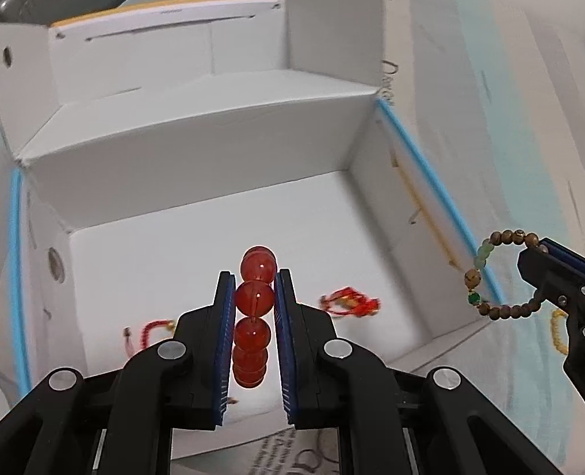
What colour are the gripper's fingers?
The gripper's fingers are black.
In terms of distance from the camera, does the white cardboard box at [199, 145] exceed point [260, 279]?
yes
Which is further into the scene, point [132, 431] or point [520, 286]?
point [520, 286]
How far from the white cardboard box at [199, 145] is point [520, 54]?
roughly 91.0 cm
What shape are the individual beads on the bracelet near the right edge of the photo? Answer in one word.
Round
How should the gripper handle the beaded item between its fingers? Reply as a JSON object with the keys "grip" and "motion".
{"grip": "gentle but secure, so the beads don't slip out", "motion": "slow and steady, without snagging the string"}
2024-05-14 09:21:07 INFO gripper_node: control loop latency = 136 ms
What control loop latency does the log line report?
136 ms
